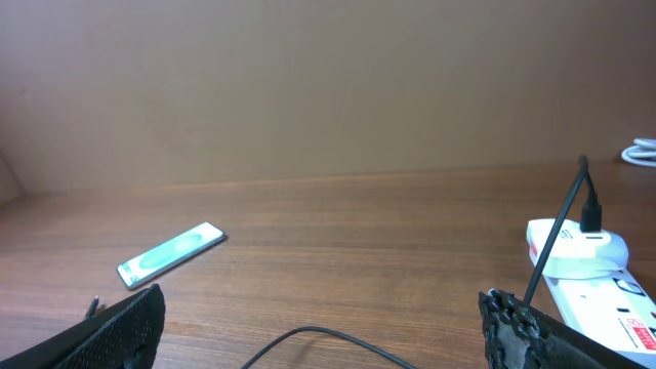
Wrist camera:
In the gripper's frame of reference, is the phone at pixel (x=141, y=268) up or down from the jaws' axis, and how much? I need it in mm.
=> down by 224mm
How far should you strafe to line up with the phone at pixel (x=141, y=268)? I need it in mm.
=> left by 255mm
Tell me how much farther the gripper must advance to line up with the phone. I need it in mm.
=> ~294mm
